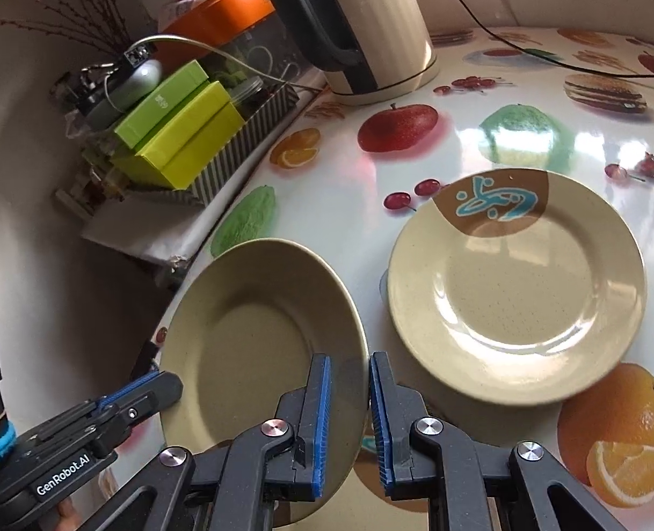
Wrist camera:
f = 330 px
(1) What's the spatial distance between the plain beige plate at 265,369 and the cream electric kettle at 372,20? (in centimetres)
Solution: 32.7 cm.
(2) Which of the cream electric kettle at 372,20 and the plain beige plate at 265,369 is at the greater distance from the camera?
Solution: The cream electric kettle.
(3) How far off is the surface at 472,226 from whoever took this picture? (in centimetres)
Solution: 18.8 cm.
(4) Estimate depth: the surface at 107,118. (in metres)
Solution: 0.370 m.
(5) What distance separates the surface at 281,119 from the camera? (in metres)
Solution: 0.445 m.
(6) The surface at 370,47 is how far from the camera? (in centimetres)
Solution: 28.9 cm.
